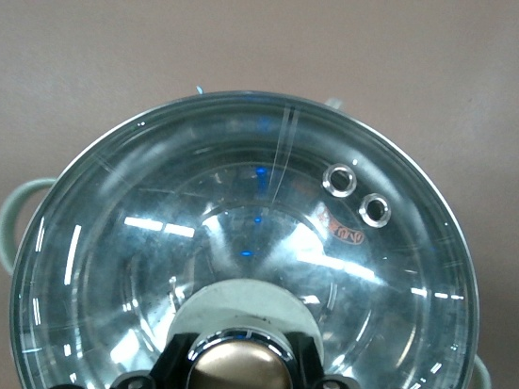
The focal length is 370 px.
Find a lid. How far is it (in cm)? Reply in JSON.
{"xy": [218, 187], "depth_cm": 20.2}
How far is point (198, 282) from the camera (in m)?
0.209
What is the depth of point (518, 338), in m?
0.323
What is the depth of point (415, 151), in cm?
30.5
